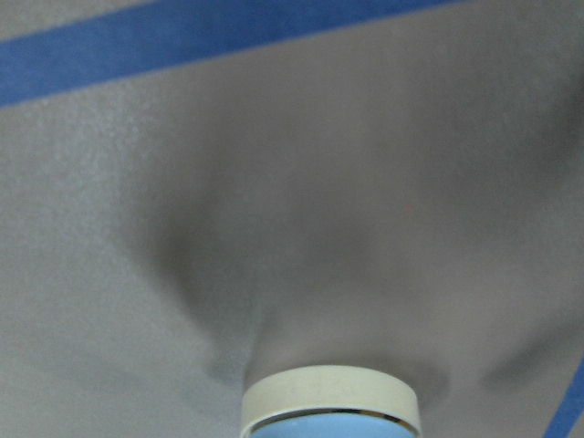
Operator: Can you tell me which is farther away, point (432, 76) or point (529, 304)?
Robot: point (529, 304)
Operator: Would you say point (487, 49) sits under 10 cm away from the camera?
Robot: yes
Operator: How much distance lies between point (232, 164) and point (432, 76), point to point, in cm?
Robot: about 4.0 cm
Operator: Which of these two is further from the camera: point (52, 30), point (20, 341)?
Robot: point (20, 341)
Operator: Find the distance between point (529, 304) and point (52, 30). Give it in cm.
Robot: about 12.7 cm
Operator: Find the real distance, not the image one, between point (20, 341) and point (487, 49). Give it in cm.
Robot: about 14.9 cm
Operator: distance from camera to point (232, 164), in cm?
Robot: about 8.5 cm
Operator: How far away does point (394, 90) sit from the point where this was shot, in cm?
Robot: about 7.4 cm
